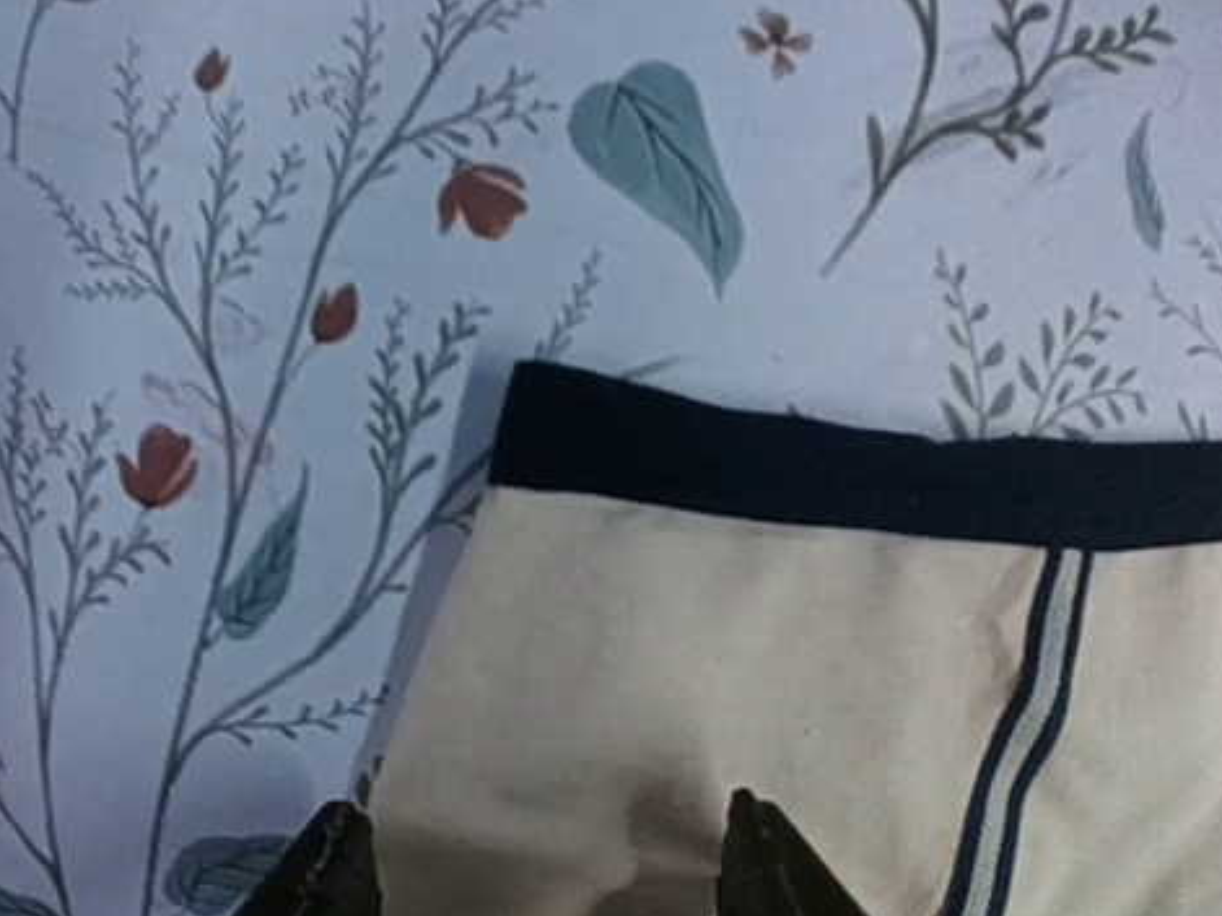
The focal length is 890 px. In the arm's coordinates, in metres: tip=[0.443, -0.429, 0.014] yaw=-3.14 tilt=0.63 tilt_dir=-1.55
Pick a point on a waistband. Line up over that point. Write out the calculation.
Waistband: pixel (582, 432)
Where the gripper would land: (551, 828)
Error right in the image ≈ 0.004 m
Error up in the image ≈ 0.050 m
Image right, in the arm's axes = (cos(yaw), sin(yaw)) = (cos(-3.14), sin(-3.14)) = (-1.000, -0.002)
Image up, in the arm's axes = (-sin(yaw), cos(yaw)) = (0.002, -1.000)
Move = error right * image right + error up * image up = 0.004 * (-1.000, -0.002) + 0.050 * (0.002, -1.000) = (-0.004, -0.050) m
Goal = tip + move = (0.443, -0.429) + (-0.004, -0.050) = (0.439, -0.479) m
Distance to move = sqrt((-0.004)^2 + (-0.050)^2) = 0.050 m
Lined up to begin with (within 0.02 m)? 0.050 >= 0.02, so no
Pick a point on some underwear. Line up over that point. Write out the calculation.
Underwear: pixel (1054, 686)
Where the gripper would land: (551, 828)
Error right in the image ≈ 0.068 m
Error up in the image ≈ 0.014 m
Image right, in the arm's axes = (cos(yaw), sin(yaw)) = (cos(-3.14), sin(-3.14)) = (-1.000, -0.002)
Image up, in the arm's axes = (-sin(yaw), cos(yaw)) = (0.002, -1.000)
Move = error right * image right + error up * image up = 0.068 * (-1.000, -0.002) + 0.014 * (0.002, -1.000) = (-0.068, -0.014) m
Goal = tip + move = (0.443, -0.429) + (-0.068, -0.014) = (0.375, -0.443) m
Distance to move = sqrt((-0.068)^2 + (-0.014)^2) = 0.069 m
Lined up to begin with (within 0.02 m)? 0.069 >= 0.02, so no
